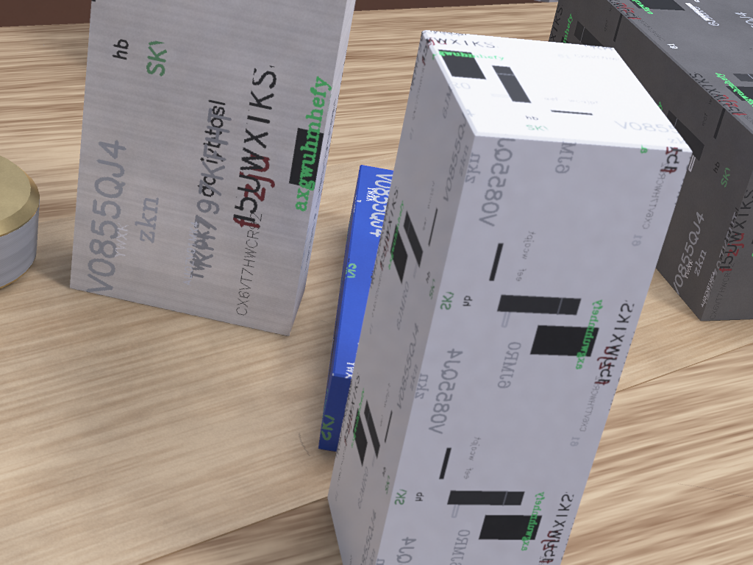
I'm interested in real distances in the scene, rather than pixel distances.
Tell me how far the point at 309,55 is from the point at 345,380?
127 mm

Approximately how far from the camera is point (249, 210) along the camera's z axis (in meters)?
0.606

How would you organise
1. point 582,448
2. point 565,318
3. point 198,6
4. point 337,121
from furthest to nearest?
point 337,121 → point 198,6 → point 582,448 → point 565,318

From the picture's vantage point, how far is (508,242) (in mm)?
416

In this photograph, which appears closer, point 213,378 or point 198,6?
point 198,6

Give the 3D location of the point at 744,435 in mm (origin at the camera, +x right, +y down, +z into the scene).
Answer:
(159, 66, 634)

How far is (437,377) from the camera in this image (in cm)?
43.8

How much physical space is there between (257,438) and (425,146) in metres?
0.176

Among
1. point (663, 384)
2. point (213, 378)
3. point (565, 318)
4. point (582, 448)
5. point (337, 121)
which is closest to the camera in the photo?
point (565, 318)

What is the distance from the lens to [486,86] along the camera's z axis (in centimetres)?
42.2

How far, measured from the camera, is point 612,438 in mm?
615

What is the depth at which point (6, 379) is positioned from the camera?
57.6cm

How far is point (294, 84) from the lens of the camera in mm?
575

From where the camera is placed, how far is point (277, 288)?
623mm

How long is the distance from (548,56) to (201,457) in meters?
0.210

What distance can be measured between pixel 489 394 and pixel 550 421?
0.024 metres

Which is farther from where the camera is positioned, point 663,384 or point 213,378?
point 663,384

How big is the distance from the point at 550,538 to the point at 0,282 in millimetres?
269

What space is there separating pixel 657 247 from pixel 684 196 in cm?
30.1

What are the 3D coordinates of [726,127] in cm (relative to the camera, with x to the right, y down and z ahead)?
(16.3, -7.2, 68.3)

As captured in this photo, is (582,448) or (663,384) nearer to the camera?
(582,448)

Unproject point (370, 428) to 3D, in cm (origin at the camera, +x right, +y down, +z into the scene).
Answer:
(-0.2, 4.9, 49.1)

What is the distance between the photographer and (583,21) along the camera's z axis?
0.809m
